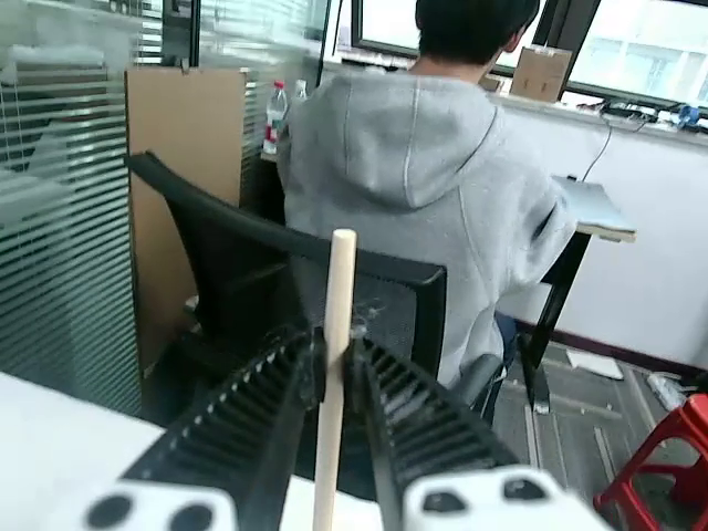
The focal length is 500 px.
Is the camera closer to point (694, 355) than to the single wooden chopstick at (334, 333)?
No.
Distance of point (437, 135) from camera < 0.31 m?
No.
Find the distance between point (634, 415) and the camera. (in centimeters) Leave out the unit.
182.8
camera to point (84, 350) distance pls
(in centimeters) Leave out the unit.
95.2
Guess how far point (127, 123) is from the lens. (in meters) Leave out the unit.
0.911
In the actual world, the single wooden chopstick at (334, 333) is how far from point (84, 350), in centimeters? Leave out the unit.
96.8
